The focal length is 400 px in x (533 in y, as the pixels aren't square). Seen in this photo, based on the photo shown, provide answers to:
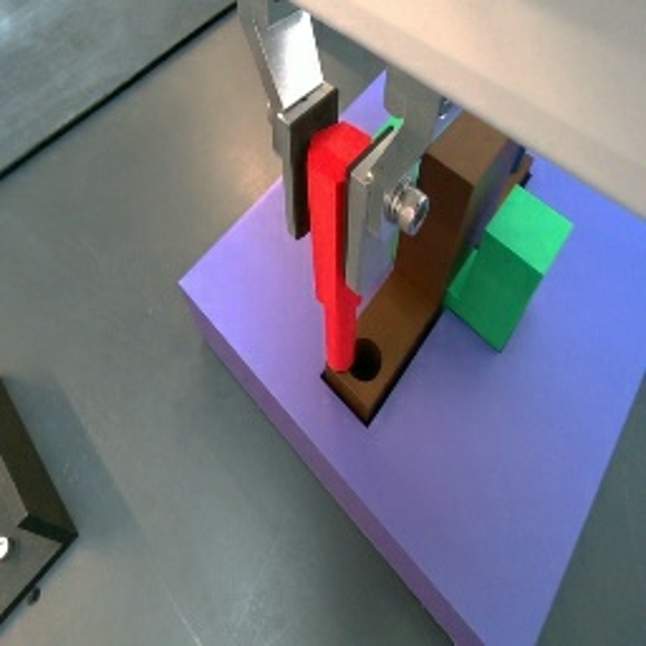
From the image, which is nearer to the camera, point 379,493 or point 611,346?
point 379,493

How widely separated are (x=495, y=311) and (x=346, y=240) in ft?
0.346

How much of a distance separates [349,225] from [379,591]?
17.1 cm

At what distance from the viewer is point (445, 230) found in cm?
18.4

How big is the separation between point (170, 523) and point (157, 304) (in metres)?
0.125

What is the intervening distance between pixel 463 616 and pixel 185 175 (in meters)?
0.326

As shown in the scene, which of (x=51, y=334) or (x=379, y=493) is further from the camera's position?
(x=51, y=334)

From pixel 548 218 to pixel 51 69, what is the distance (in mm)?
434

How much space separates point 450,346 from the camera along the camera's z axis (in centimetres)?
22.1

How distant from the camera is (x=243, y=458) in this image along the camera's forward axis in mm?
256

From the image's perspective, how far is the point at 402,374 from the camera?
0.229 metres

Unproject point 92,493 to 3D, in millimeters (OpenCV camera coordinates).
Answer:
(-143, 82, 249)

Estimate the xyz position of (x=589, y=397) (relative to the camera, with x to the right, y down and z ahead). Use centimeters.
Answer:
(14.6, 3.0, 20.8)

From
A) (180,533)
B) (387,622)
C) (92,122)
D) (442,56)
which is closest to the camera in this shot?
(442,56)

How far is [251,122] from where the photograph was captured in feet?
1.248

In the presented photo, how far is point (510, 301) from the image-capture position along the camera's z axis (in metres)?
0.193

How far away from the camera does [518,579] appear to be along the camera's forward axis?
0.175m

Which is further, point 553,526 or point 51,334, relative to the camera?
point 51,334

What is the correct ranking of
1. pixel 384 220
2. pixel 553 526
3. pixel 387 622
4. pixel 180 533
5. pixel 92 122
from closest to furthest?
pixel 384 220 → pixel 553 526 → pixel 387 622 → pixel 180 533 → pixel 92 122

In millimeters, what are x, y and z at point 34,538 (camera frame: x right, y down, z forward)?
(-169, 97, 234)

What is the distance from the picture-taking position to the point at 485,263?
0.192 meters

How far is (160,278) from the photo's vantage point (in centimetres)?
31.2

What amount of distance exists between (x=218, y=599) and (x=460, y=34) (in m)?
0.236
